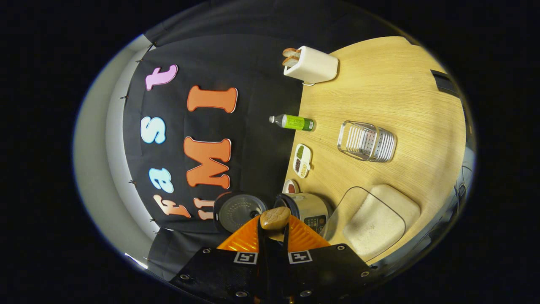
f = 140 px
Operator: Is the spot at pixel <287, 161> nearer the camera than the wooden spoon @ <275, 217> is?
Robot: No
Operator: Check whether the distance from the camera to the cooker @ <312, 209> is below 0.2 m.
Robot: No
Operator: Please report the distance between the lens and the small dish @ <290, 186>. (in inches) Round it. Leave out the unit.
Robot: 31
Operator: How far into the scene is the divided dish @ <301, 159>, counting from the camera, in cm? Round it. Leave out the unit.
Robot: 69
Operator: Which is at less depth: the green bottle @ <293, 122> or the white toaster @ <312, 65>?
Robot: white toaster
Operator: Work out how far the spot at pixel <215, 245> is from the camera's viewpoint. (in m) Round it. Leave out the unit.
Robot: 0.91
